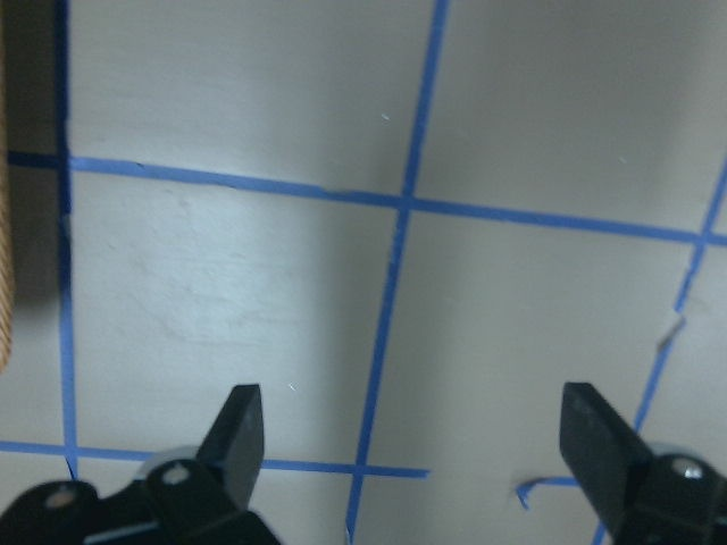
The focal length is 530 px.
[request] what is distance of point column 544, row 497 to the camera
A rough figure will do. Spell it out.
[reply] Nineteen inches
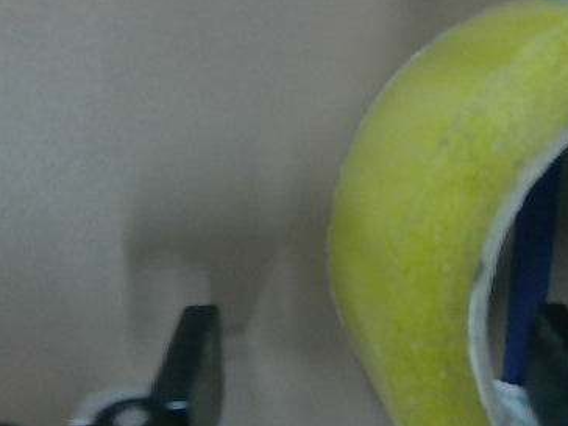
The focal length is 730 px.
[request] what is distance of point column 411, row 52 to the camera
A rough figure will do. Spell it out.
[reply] Six inches
